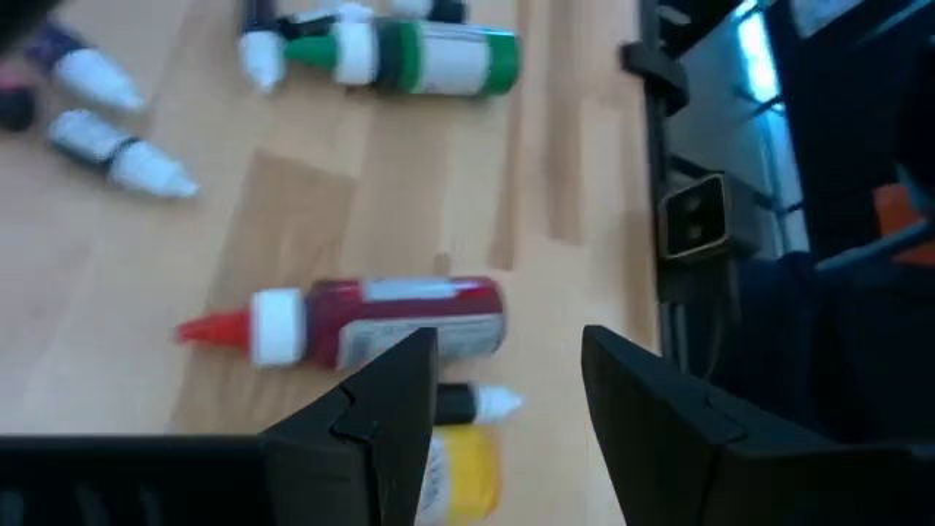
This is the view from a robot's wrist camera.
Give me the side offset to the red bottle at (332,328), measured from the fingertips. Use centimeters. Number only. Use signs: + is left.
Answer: 6.0
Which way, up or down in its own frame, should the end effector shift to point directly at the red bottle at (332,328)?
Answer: down
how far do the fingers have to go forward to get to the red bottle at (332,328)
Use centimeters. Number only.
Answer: 5.6
